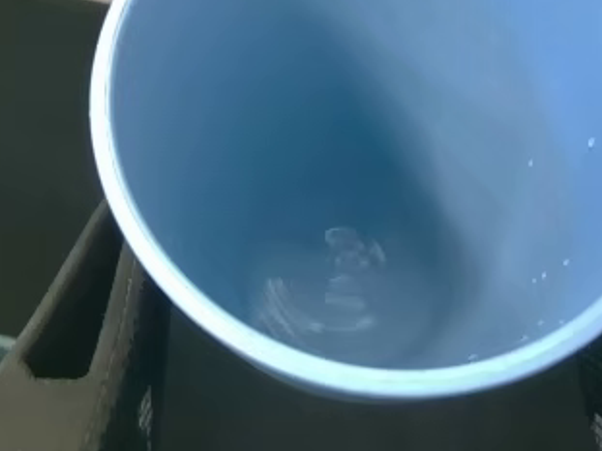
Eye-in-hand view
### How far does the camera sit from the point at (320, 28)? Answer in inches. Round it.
Approximately 5 in

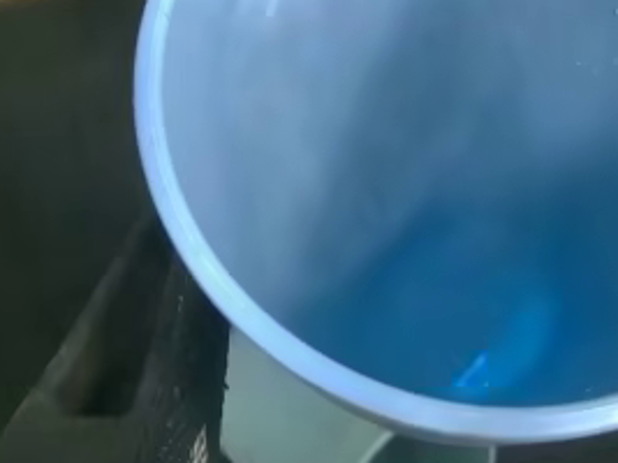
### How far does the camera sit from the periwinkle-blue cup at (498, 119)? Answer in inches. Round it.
Approximately 5 in

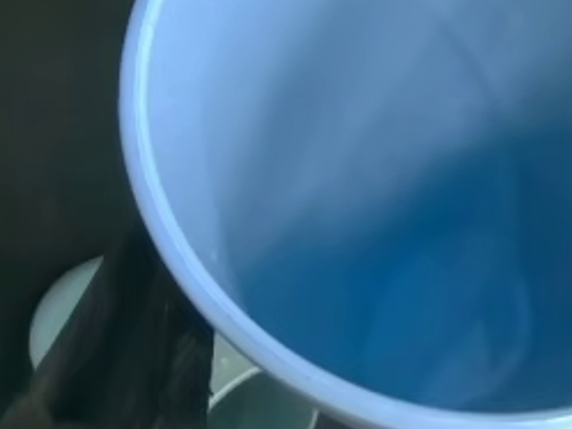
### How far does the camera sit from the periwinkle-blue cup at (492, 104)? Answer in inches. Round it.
Approximately 5 in

